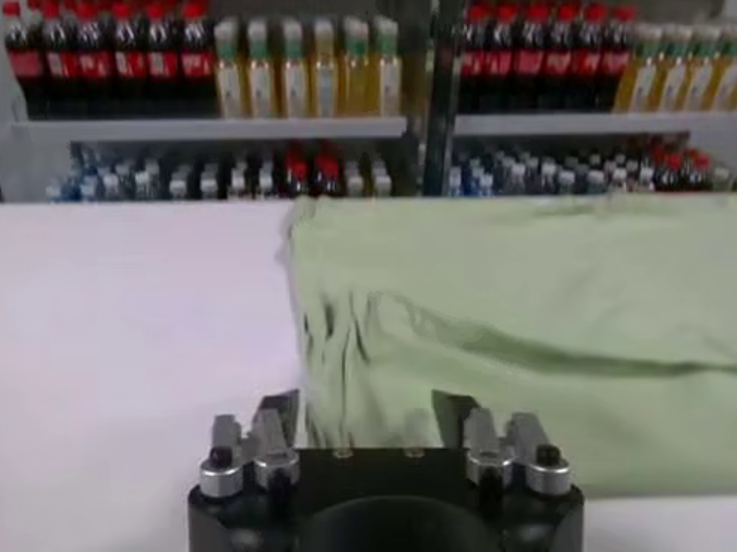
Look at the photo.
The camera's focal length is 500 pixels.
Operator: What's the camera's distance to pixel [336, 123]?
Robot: About 1148 millimeters.
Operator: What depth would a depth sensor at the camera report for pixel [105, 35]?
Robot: The depth is 1026 millimeters.
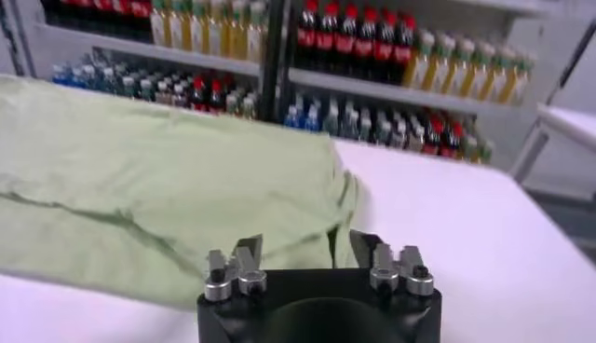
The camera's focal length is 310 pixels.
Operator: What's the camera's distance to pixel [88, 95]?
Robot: About 502 millimeters.
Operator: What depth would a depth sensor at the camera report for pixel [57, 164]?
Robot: The depth is 342 millimeters.
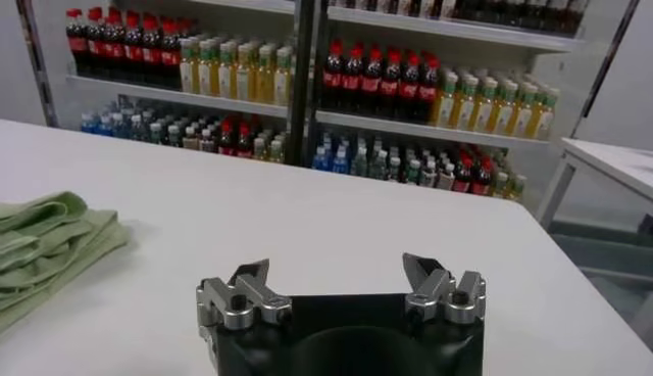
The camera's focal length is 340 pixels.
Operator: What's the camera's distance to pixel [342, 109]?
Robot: About 1303 millimeters.
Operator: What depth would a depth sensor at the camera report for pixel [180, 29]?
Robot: The depth is 1295 millimeters.
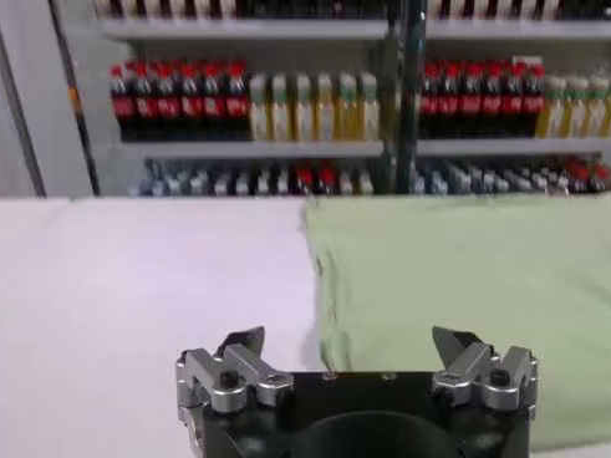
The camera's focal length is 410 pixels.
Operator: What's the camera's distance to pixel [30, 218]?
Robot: About 613 millimeters.
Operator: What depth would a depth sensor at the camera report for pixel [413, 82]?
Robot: The depth is 1200 millimeters.
